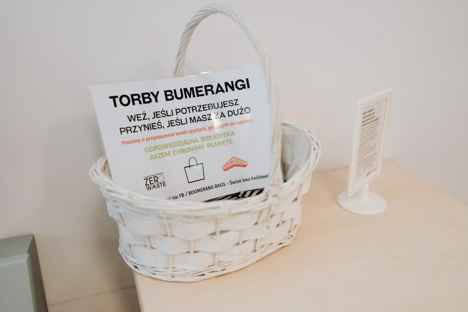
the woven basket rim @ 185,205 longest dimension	297 millimetres
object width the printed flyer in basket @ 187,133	299 millimetres
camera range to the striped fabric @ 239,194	788 millimetres
